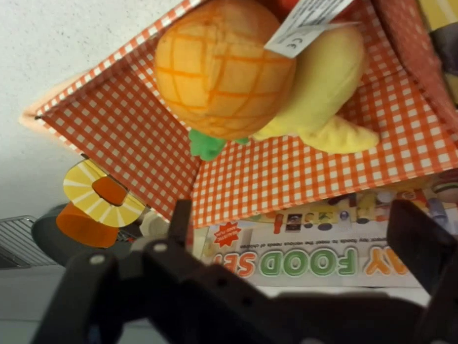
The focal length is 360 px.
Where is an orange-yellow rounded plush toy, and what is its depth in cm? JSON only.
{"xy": [223, 78], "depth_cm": 19.5}
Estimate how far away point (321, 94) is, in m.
0.239
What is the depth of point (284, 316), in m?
0.077
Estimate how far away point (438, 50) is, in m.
0.182
